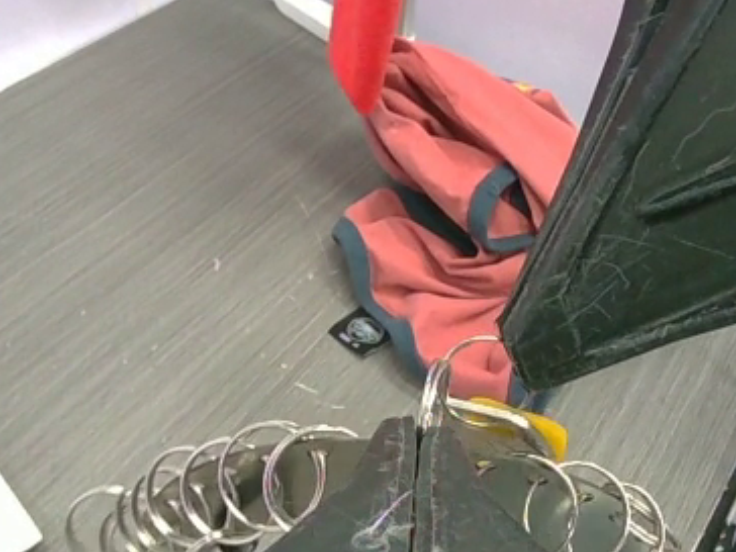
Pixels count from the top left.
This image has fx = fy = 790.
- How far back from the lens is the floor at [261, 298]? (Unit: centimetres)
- about 59.0 centimetres
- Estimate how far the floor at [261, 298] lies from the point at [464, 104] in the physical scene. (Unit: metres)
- about 0.208 metres
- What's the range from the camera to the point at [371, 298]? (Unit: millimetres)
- about 578 millimetres
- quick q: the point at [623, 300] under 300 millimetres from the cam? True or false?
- true
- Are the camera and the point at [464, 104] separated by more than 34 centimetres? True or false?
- true
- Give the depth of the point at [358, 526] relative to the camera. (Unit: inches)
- about 3.7 inches
